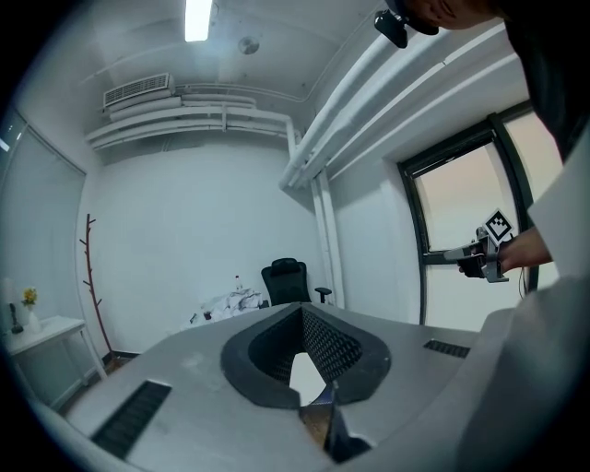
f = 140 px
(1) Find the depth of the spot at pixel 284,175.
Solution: 1.51 meters.
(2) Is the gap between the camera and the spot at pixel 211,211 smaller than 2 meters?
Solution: Yes.
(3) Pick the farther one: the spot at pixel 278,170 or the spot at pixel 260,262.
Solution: The spot at pixel 278,170.
